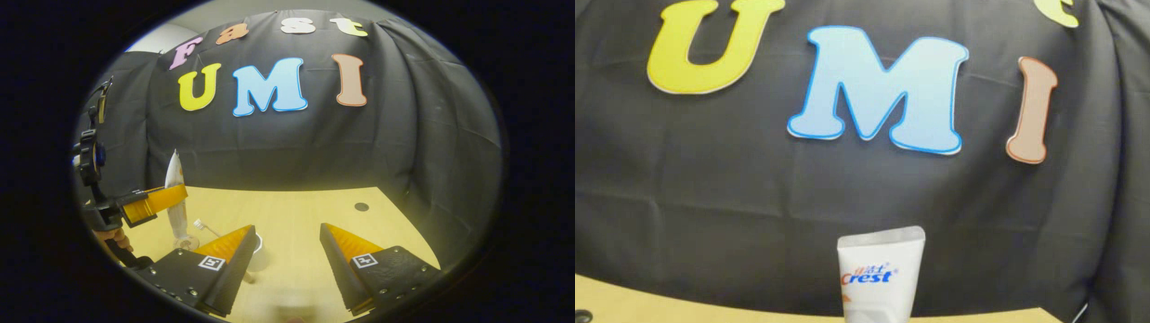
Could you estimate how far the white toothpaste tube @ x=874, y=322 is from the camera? The range from the camera to the white toothpaste tube @ x=874, y=322 is 0.097 m.
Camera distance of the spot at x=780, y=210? Seen from the camera, the spot at x=780, y=210 lies at a depth of 0.653 m.
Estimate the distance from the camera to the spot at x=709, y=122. The spot at x=709, y=122 sits 0.644 m from the camera.
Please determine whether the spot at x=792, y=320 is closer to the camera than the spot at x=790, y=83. Yep.
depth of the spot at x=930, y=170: The z-distance from the camera to the spot at x=930, y=170 is 0.710 m.
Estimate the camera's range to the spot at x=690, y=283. The distance between the lens and the spot at x=690, y=283 is 0.594 m.
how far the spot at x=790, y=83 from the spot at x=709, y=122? The straight-line distance between the spot at x=790, y=83 and the spot at x=709, y=122 is 0.218 m.
